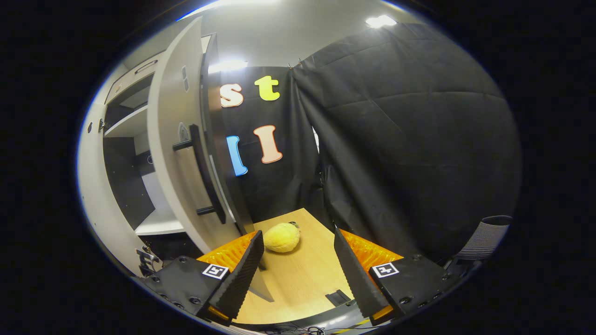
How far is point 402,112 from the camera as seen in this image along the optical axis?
0.490m

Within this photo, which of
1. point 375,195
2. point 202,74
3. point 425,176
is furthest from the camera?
point 375,195

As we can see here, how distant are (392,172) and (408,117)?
1.032ft

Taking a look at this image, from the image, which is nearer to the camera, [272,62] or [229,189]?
[229,189]

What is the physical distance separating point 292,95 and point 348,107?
0.582 metres

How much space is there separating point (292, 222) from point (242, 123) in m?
0.818

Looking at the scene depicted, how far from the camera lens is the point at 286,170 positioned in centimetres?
114.7

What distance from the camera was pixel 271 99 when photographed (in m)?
1.038

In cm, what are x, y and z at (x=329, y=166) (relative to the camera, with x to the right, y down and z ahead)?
(22.9, -3.4, 108.1)

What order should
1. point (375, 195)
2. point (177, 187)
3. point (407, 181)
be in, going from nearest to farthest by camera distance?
point (177, 187) → point (407, 181) → point (375, 195)

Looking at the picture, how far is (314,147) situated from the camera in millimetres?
1102

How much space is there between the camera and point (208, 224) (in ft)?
0.585

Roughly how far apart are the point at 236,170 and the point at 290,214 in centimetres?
48.4

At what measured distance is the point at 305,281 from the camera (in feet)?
1.317

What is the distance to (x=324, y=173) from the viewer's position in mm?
1110

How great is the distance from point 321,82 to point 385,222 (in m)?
1.087

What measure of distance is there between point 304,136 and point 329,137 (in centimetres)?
23.1

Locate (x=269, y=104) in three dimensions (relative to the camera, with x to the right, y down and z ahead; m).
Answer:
(-0.225, -0.585, 1.040)

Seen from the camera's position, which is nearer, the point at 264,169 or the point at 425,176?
the point at 425,176

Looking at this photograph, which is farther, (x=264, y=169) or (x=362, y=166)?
(x=264, y=169)

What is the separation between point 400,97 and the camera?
0.470 m

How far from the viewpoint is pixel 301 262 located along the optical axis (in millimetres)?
513

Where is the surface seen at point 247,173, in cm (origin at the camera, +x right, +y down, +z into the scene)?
(-36.1, 2.0, 99.5)
